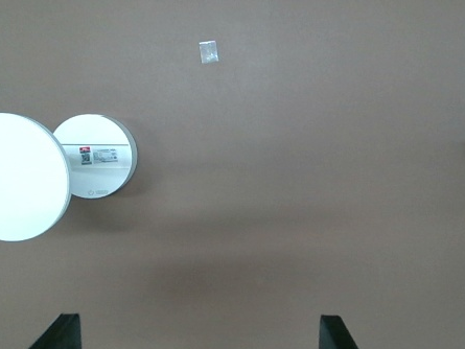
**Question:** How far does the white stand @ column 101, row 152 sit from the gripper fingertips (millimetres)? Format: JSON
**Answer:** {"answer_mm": 444}

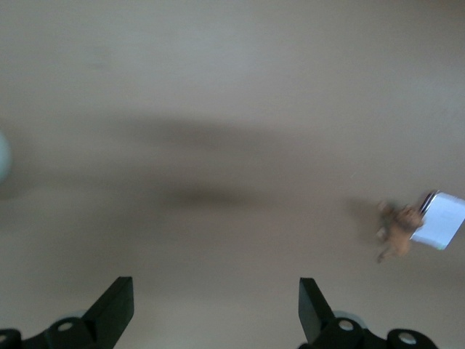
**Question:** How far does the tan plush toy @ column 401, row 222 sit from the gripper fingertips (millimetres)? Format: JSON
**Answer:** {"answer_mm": 362}

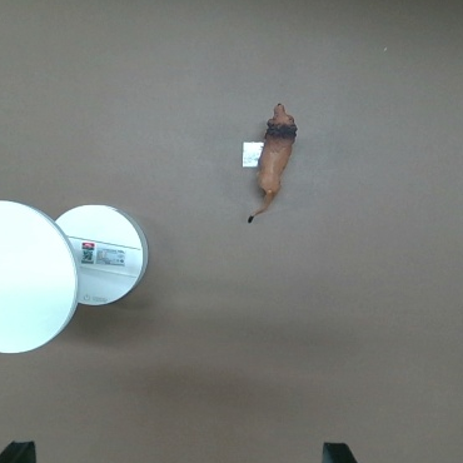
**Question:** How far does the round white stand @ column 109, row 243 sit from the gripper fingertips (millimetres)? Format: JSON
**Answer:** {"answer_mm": 429}

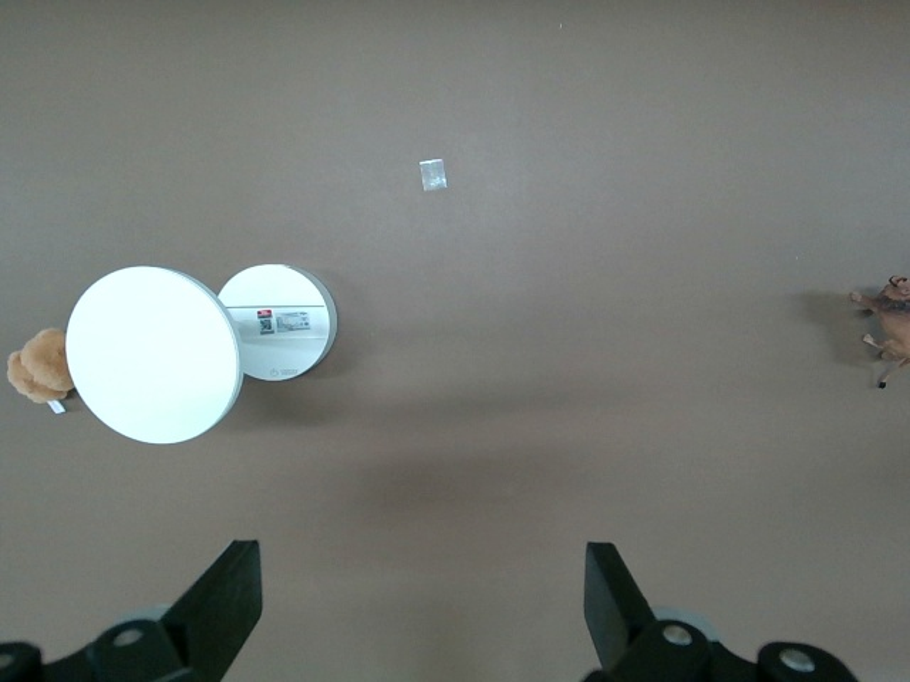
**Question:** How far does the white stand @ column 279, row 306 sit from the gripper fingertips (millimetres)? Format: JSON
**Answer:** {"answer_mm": 440}

